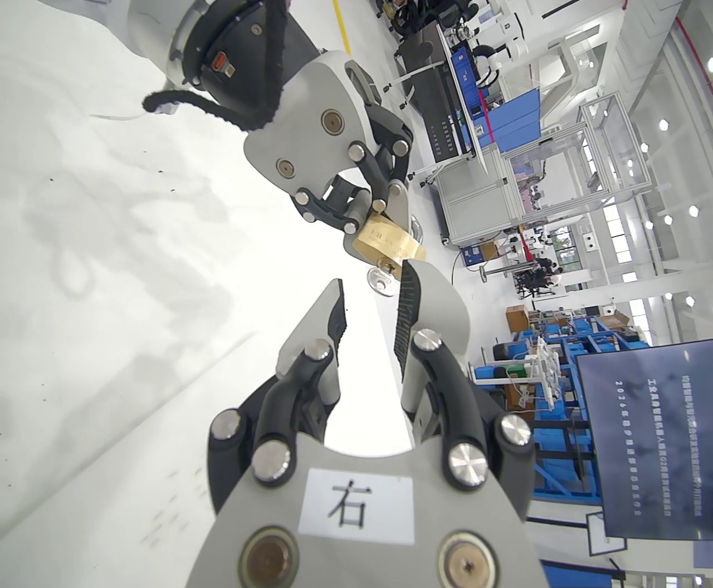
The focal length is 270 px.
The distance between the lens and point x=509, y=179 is 287.7 cm.
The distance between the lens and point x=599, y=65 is 495.9 cm.
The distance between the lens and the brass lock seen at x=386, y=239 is 16.1 cm.
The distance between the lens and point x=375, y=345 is 52.8 cm.
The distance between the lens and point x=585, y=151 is 268.0 cm.
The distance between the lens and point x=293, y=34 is 11.8 cm.
